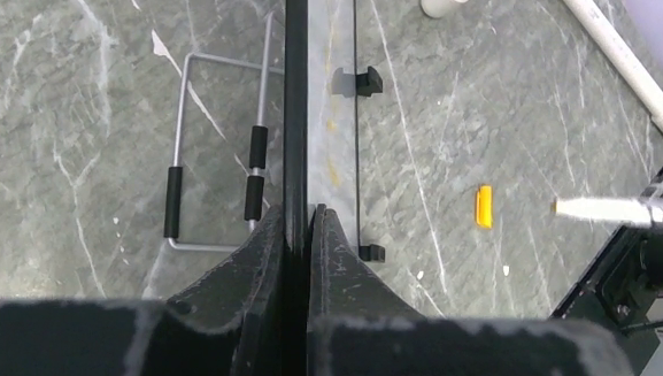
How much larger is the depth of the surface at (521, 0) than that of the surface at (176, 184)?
Around 22cm
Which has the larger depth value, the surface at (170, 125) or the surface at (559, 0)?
The surface at (559, 0)
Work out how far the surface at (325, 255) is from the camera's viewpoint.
Around 10cm
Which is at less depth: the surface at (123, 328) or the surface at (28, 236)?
The surface at (123, 328)
